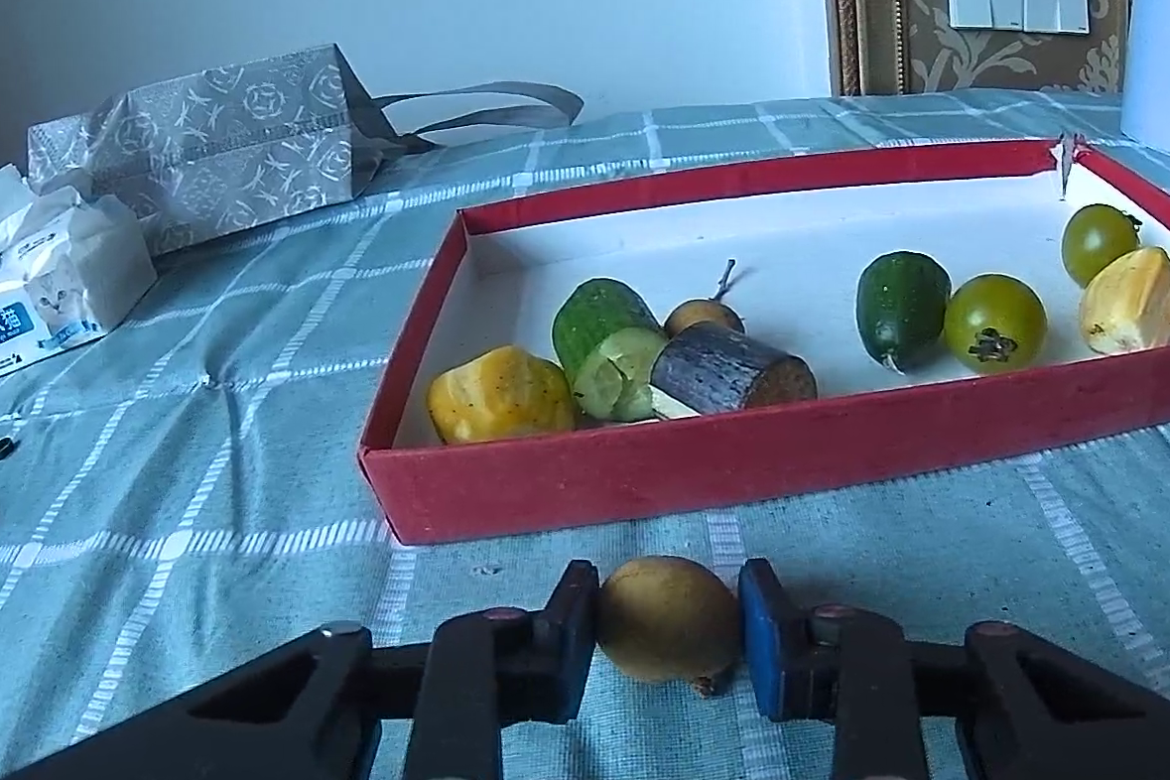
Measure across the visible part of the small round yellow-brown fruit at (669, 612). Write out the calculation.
Actual size ≈ 2.4 cm
Edge pixels: (669, 556), (669, 681)
Apparent size = 681 − 556 = 125 px
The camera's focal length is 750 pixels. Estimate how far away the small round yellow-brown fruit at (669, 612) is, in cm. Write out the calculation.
Depth = focal length × actual size ÷ apparent size = 750 × 2.4 ÷ 125 = 14.4 cm
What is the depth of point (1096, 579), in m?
0.161
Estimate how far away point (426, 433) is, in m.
0.221
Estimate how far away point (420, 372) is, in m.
0.239
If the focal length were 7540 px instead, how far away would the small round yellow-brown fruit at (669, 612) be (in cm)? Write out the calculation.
Depth = focal length × actual size ÷ apparent size = 7540 × 2.4 ÷ 125 = 144.8 cm
